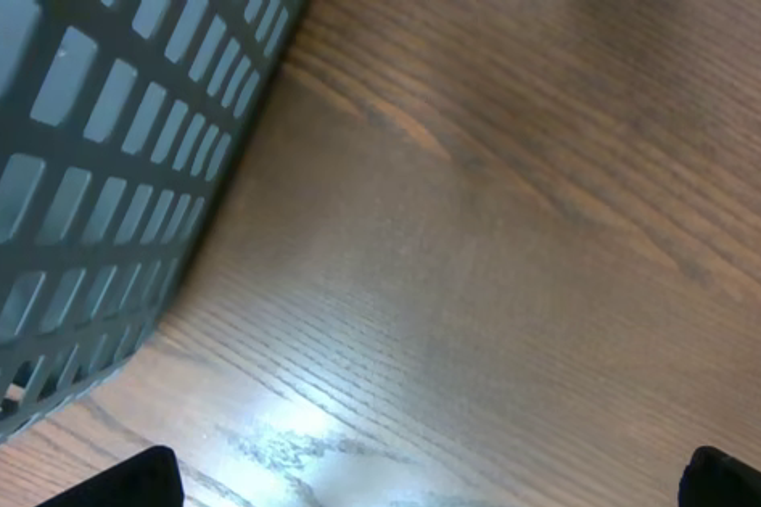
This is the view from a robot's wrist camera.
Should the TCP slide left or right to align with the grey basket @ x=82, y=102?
left
